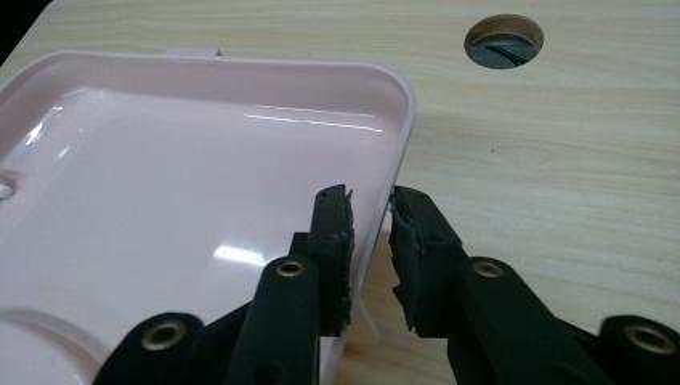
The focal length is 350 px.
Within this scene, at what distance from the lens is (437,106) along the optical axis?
23.0 cm

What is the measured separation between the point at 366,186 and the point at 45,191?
0.544ft

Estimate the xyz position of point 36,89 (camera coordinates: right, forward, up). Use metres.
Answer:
(-0.167, 0.191, 0.057)

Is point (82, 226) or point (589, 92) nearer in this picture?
point (82, 226)

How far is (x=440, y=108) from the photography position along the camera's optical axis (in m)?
0.230

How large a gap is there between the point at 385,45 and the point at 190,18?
0.707 ft

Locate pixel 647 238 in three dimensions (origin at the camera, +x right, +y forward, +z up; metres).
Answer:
(0.150, 0.169, -0.023)

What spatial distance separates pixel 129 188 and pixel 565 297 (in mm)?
219

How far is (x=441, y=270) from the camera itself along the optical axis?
0.242 ft

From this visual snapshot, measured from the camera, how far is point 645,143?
0.611 ft

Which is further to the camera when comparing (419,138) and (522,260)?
(419,138)

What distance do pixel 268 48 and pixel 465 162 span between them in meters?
0.195

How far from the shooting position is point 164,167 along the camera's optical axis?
17.0 centimetres

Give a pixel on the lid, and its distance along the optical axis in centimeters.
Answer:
(162, 178), 16.7 centimeters

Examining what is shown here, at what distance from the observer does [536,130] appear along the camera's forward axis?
0.206 m

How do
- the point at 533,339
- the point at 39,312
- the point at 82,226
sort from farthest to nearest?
1. the point at 82,226
2. the point at 39,312
3. the point at 533,339

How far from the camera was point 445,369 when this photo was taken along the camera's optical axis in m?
0.170

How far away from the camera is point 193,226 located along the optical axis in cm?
14.5
